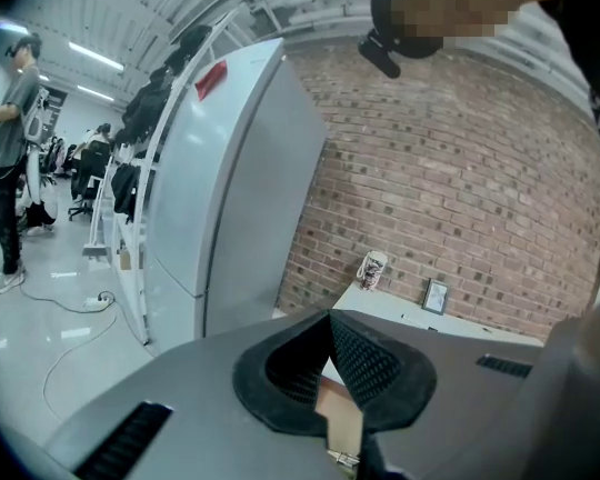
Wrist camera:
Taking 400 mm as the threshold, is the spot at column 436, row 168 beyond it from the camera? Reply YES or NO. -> YES
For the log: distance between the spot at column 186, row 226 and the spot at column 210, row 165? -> 192 mm
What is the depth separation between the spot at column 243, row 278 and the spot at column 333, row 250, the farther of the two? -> 220 mm
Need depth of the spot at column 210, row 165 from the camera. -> 405 mm
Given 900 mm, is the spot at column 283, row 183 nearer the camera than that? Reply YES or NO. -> YES
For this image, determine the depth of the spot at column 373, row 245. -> 769 mm
